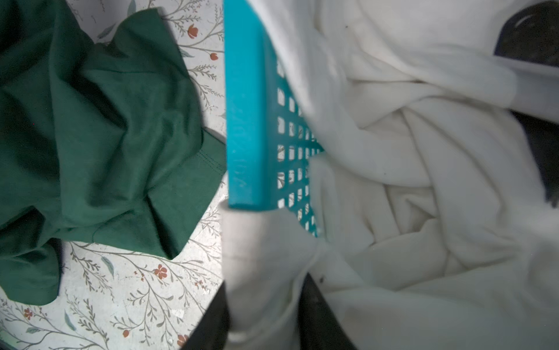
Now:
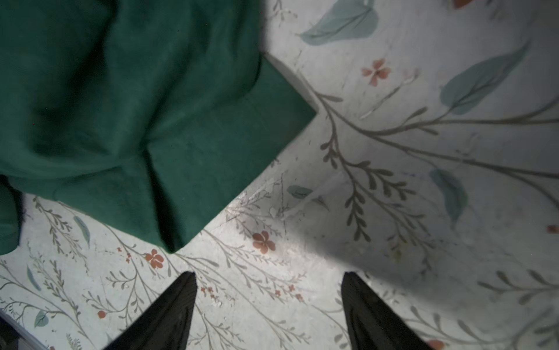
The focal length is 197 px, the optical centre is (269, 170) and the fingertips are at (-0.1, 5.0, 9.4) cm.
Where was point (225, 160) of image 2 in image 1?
[195, 190]
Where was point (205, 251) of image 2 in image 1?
[193, 254]
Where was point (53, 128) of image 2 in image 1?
[98, 191]
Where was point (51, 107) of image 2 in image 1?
[98, 180]
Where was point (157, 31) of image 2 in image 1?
[147, 133]
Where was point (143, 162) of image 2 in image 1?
[146, 204]
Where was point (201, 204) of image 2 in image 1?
[185, 222]
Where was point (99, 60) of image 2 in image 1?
[119, 152]
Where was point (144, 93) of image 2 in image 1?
[143, 163]
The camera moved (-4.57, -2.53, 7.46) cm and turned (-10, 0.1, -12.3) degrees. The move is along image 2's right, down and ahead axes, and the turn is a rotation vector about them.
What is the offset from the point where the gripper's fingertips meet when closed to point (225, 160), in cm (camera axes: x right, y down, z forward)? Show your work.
In image 1: (195, 190)
Lens distortion: small
Corrected for the turn = (195, 190) rotated by (10, -0.1, 12.3) degrees = (195, 139)
Disparity in x = 195 - 225 = -30 px
Pixels from centre = 195 - 269 = -74 px
Depth = (focal length × move right - pixels from centre × move ahead) / disparity = (197 × (-4.57) - (-74) × 7.46) / (-30) = (-900.29 - (-552.04)) / (-30) = -348.25 / (-30) = 11.6 cm
Right of the camera = (x - centre x) × depth / focal length = (225 - 269) × 11.6 / 197 = -2.6 cm
Down from the camera = (y - centre y) × depth / focal length = (160 - 170) × 11.6 / 197 = -0.6 cm
Offset = (right, down, depth) - fingertips = (-2.6, -0.6, 11.6) - (-0.1, 5.0, 9.4) = (-2.5, -5.6, 2.2) cm
If I closed now, would that point be between the fingertips? no
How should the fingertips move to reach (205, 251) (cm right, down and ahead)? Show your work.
In image 1: (193, 254)
Lens distortion: small
Corrected for the turn = (193, 254) rotated by (10, -0.1, 12.3) degrees = (185, 199)
Disparity in y = 199 - 251 = -52 px
Pixels from centre = 199 - 170 = 29 px
Depth = (focal length × move down - pixels from centre × move ahead) / disparity = (197 × (-2.53) - 29 × 7.46) / (-52) = (-498.41 - 216.34) / (-52) = -714.75 / (-52) = 13.7 cm
Right of the camera ≈ -4.4 cm
Down from the camera ≈ 5.3 cm
Offset = (right, down, depth) - fingertips = (-4.4, 5.3, 13.7) - (-0.1, 5.0, 9.4) = (-4.3, 0.3, 4.3) cm
If I closed now, would that point be between the fingertips? no
